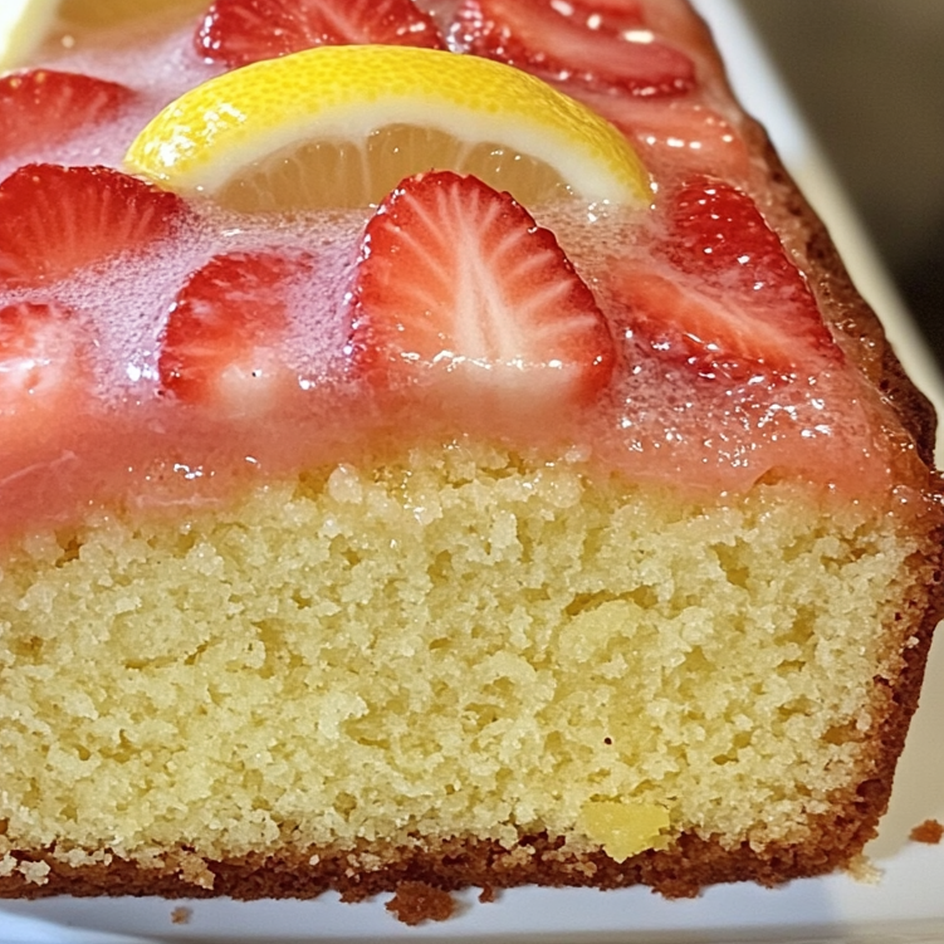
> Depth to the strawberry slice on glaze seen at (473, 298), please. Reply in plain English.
The camera sees the strawberry slice on glaze seen at (473, 298) at a depth of 9.9 inches.
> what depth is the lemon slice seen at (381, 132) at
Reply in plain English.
Relative to the camera, the lemon slice seen at (381, 132) sits at a depth of 10.5 inches.
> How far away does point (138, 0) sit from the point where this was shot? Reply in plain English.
Looking through the camera, point (138, 0) is about 12.6 inches away.
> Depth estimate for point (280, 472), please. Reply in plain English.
Point (280, 472) has a depth from the camera of 9.7 inches.
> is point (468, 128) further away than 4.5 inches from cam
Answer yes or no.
Yes
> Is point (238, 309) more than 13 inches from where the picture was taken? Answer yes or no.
No
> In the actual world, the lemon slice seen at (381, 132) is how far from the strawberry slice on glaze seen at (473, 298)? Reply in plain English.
The actual distance between the lemon slice seen at (381, 132) and the strawberry slice on glaze seen at (473, 298) is close to 1.1 inches.
